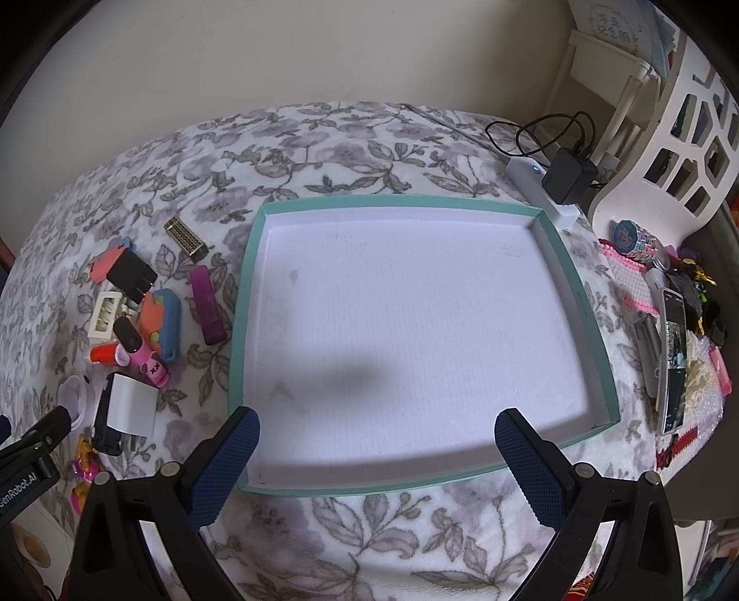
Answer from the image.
[request] What's the straight distance from the point at x=539, y=426 over to the point at x=343, y=335 in mm? Answer in JSON.
[reply] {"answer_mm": 174}
[request] From the point at x=558, y=464, how far is the point at x=312, y=299 in mm? Answer in JSON.
[reply] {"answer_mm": 202}
[request] From the camera, how far is the point at x=539, y=426 in mm? Answer in JSON.
[reply] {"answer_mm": 191}
[request] Is the point at x=461, y=236 or the point at x=558, y=464 the nearer one? Answer in JSON.
[reply] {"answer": "point at x=558, y=464"}
[request] Identify the one closer to the camera: the point at x=218, y=488 or the point at x=312, y=299. Answer in JSON.
[reply] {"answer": "point at x=218, y=488"}
[request] what is distance of the point at x=343, y=335 to the camera
Answer in mm. Answer in JSON.
[reply] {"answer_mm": 214}
